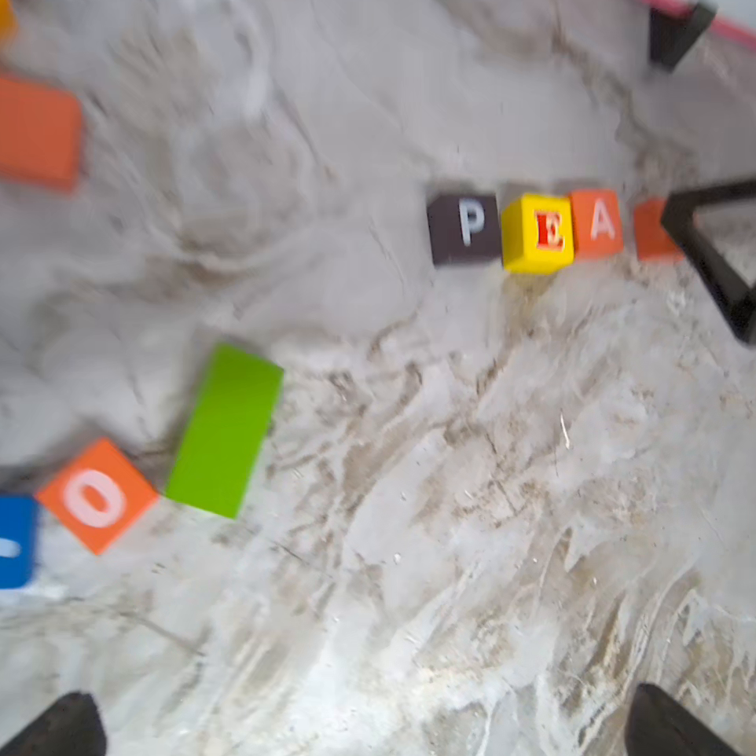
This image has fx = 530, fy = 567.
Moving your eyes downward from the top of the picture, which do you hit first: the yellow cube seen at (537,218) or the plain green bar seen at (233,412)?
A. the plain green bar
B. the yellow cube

B.

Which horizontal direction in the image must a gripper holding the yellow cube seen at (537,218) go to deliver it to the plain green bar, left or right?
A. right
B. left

B.

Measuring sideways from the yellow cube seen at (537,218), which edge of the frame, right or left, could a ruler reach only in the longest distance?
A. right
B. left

B.

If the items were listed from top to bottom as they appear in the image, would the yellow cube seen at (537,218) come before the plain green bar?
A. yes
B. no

A.

